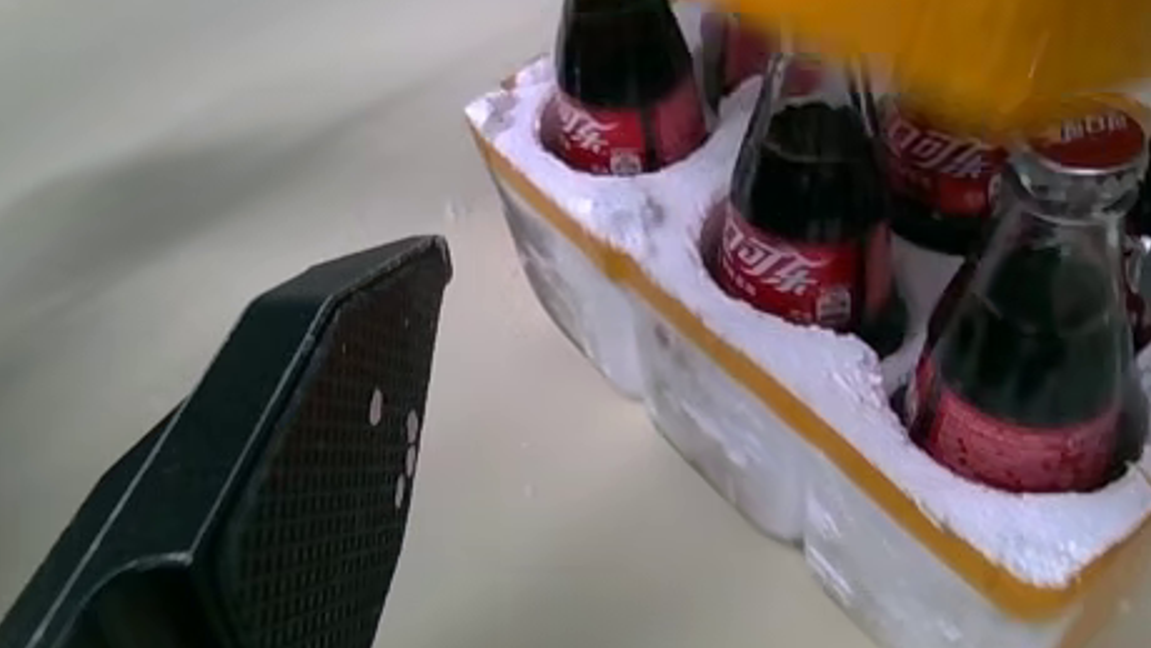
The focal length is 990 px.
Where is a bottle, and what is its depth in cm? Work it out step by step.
Location: (624, 113)
Edge pixels: (555, 50), (691, 72)
Size in the image = sqrt((691 - 555)^2 + (72 - 50)^2) = 138 px
Actual size ≈ 4.7 cm
Depth = focal length * actual size / size in the image = 990 * 4.7 / 138 = 33.7 cm
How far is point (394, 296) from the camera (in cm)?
8.7
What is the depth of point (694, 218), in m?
0.31
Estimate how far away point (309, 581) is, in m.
0.07
